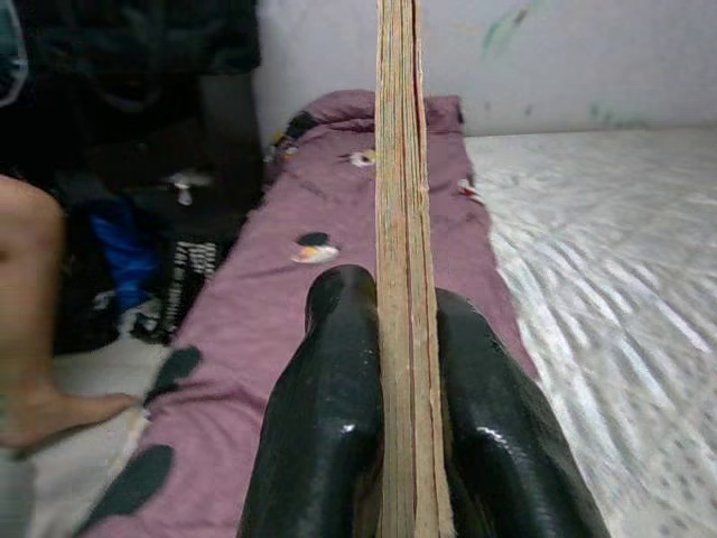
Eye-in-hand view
Query: How much larger is the depth of the point at (x=113, y=401) than that of the point at (x=422, y=276), in centimeters?
Result: Roughly 93.8 cm
Query: dist the point at (x=142, y=471) to the point at (x=189, y=244), in centimeters?
Result: Roughly 76.0 cm
Query: Give me the depth of the point at (x=189, y=244). [centimeters]
Result: Roughly 108.2 cm
Query: Need depth of the point at (x=508, y=229) from the camera. [centimeters]
Result: Roughly 79.1 cm
Query: is the point at (x=441, y=351) closer than 20 cm to the camera
Result: Yes
